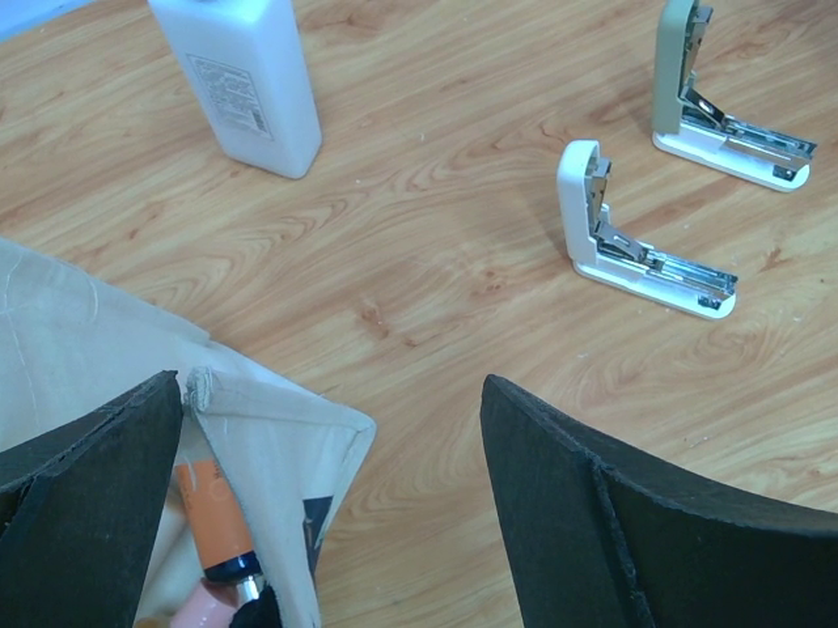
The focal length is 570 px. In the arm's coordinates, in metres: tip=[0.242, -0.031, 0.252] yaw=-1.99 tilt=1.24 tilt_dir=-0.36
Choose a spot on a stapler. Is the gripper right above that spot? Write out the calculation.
Stapler: at (701, 134)
Going straight down, the gripper lands at: (385, 468)
Offset right in the image: about 0.234 m
Offset up in the image: about 0.230 m
Image right, in the arm's axes = (cos(yaw), sin(yaw)) = (cos(-1.99), sin(-1.99)) = (-0.407, -0.913)
Image up, in the arm's axes = (-sin(yaw), cos(yaw)) = (0.913, -0.407)
Move = offset right * image right + offset up * image up = 0.234 * (-0.407, -0.913) + 0.230 * (0.913, -0.407) = (0.115, -0.307) m
Goal = tip + move = (0.242, -0.031) + (0.115, -0.307) = (0.357, -0.338) m
Distance to move = sqrt(0.115^2 + (-0.307)^2) = 0.328 m
Lined up (within 0.02 m)? 0.328 >= 0.02, so no
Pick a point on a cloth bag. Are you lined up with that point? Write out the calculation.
Cloth bag: at (3, 346)
Going straight down, the gripper lands at: (385, 468)
Offset right in the image: about -0.112 m
Offset up in the image: about 0.019 m
Image right, in the arm's axes = (cos(yaw), sin(yaw)) = (cos(-1.99), sin(-1.99)) = (-0.407, -0.913)
Image up, in the arm's axes = (-sin(yaw), cos(yaw)) = (0.913, -0.407)
Move = offset right * image right + offset up * image up = -0.112 * (-0.407, -0.913) + 0.019 * (0.913, -0.407) = (0.063, 0.095) m
Goal = tip + move = (0.242, -0.031) + (0.063, 0.095) = (0.305, 0.064) m
Distance to move = sqrt(0.063^2 + 0.095^2) = 0.114 m
Lined up (within 0.02 m)? 0.114 >= 0.02, so no
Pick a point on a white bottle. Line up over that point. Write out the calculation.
White bottle: at (233, 39)
Going straight down, the gripper lands at: (385, 468)
Offset right in the image: about -0.073 m
Offset up in the image: about 0.225 m
Image right, in the arm's axes = (cos(yaw), sin(yaw)) = (cos(-1.99), sin(-1.99)) = (-0.407, -0.913)
Image up, in the arm's axes = (-sin(yaw), cos(yaw)) = (0.913, -0.407)
Move = offset right * image right + offset up * image up = -0.073 * (-0.407, -0.913) + 0.225 * (0.913, -0.407) = (0.235, -0.025) m
Goal = tip + move = (0.242, -0.031) + (0.235, -0.025) = (0.477, -0.056) m
Distance to move = sqrt(0.235^2 + (-0.025)^2) = 0.236 m
Already lined up (within 0.02 m)? 0.236 >= 0.02, so no
